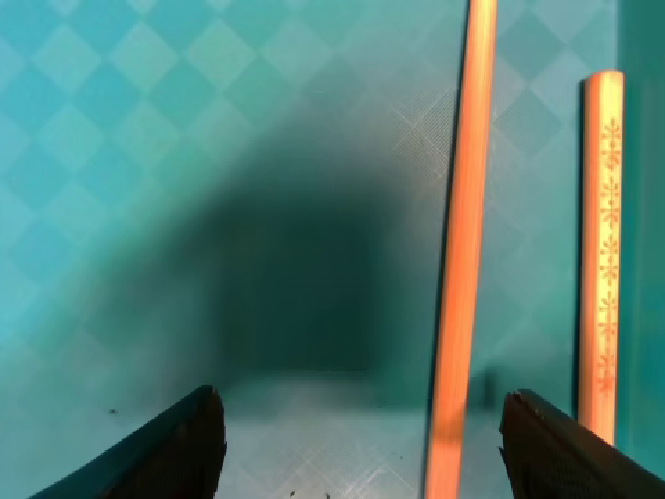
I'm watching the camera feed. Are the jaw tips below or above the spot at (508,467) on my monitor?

The jaw tips appear above the spot at (508,467) in the photo.

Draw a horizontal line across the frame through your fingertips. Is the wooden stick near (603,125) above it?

Yes.

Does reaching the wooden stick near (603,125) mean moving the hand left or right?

Right.

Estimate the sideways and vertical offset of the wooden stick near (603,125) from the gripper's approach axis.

It's 5.3 cm to the right and 5.5 cm up.

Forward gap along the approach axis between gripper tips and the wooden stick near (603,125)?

Around 2.9 cm to go.

